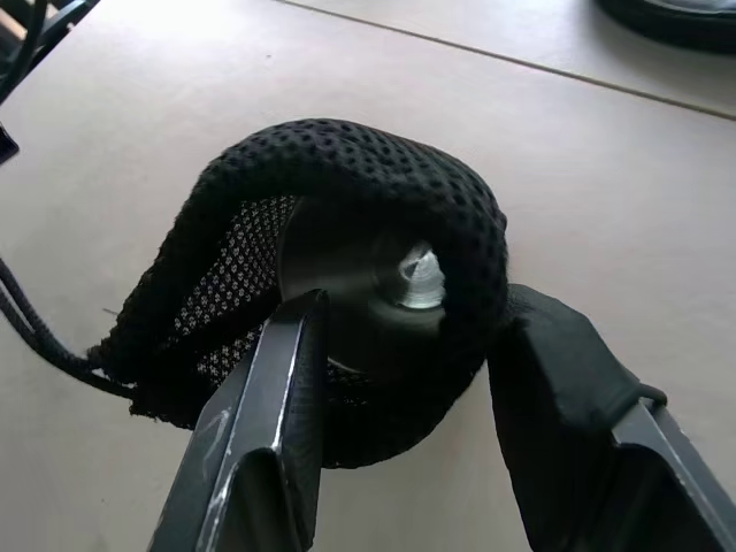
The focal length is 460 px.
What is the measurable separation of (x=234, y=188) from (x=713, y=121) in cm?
20.5

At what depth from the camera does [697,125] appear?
19.2cm

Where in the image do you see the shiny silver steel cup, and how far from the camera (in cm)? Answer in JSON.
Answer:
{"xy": [369, 283], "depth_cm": 11.3}

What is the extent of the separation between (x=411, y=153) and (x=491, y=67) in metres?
0.191

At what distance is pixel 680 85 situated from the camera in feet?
0.662

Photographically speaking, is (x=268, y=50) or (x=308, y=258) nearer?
(x=308, y=258)

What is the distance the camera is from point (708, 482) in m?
0.054

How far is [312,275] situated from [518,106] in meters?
0.168

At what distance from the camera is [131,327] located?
0.103 m

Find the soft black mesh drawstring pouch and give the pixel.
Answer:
(369,230)

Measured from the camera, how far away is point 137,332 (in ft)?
0.339

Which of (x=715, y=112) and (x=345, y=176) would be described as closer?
(x=345, y=176)

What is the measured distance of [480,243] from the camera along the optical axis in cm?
7.2

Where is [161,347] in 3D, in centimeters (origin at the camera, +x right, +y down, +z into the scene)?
(-4.8, 1.7, 10.7)

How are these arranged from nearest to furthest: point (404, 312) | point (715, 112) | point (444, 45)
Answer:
point (404, 312), point (715, 112), point (444, 45)

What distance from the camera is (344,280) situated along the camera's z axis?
112mm

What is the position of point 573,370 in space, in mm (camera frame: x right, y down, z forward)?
(29, 13, 63)

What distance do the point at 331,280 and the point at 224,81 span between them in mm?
279

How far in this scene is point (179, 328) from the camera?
0.107 meters
